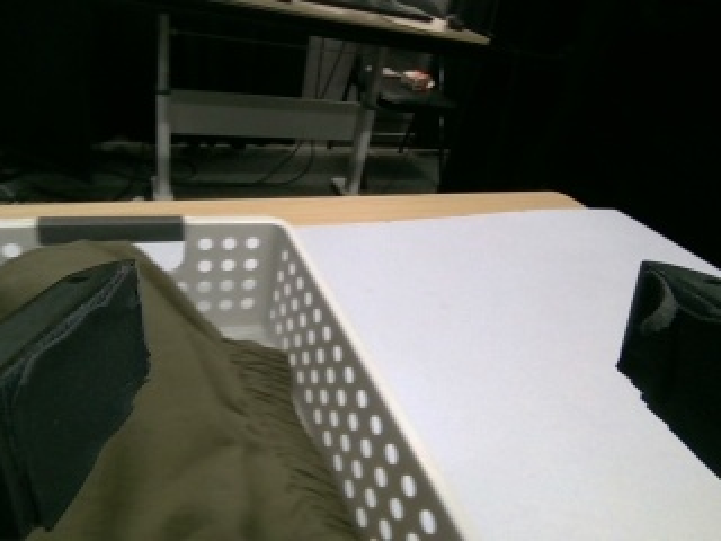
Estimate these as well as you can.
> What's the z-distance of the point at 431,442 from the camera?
289 mm
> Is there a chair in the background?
Yes, there is a dark chair in the background.
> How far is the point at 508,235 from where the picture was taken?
556 mm
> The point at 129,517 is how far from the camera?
142 mm
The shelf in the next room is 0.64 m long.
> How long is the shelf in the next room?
The shelf in the next room is 0.64 m long.
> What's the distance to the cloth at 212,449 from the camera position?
173 mm
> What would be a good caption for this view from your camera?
A robot gripper reaches over a light-coloured basket of olive-green fabric on a table.
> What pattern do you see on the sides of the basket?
Rows of oval holes
